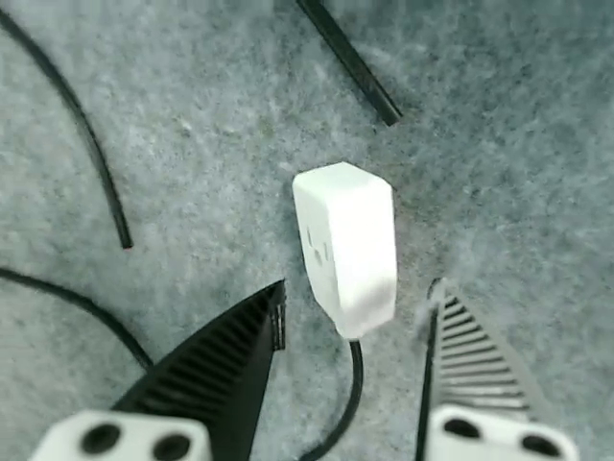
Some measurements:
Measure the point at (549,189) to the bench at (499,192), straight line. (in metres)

0.015m

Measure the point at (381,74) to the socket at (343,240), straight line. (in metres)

0.055m

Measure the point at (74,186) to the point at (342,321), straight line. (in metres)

0.111m

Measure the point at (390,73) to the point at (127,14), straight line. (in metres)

0.087m

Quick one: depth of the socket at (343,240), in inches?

4.6in

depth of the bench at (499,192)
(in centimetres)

14.2cm

